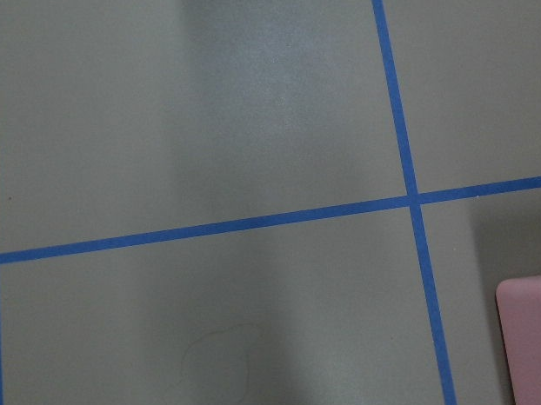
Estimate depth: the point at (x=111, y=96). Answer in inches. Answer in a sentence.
The point at (x=111, y=96) lies at roughly 15.6 in from the camera.
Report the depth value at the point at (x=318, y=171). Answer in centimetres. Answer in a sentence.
The point at (x=318, y=171) is at a depth of 37.4 cm.
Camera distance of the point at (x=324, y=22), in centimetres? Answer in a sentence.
In this image, the depth of the point at (x=324, y=22) is roughly 39.0 cm.
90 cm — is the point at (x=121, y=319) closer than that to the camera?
yes
